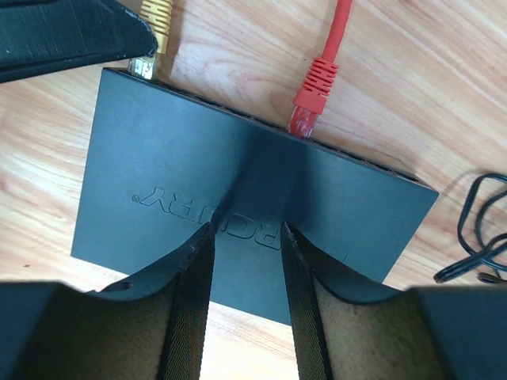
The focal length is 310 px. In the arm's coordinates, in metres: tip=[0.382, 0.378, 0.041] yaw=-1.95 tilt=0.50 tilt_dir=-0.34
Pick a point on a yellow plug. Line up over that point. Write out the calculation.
Yellow plug: at (155, 12)
Going straight down, the gripper lands at: (247, 230)
Offset right in the image ≈ -0.038 m
Offset up in the image ≈ 0.097 m
Image right, in the arm's axes = (cos(yaw), sin(yaw)) = (cos(-1.95), sin(-1.95)) = (-0.370, -0.929)
Image up, in the arm's axes = (-sin(yaw), cos(yaw)) = (0.929, -0.370)
Move = offset right · image right + offset up · image up = -0.038 · (-0.370, -0.929) + 0.097 · (0.929, -0.370) = (0.104, -0.001) m
Goal = tip + move = (0.382, 0.378) + (0.104, -0.001) = (0.486, 0.377) m
Distance to move = √(0.104² + (-0.001)²) = 0.104 m
Lined up before the move (within 0.02 m)? 0.104 ≥ 0.02, so no
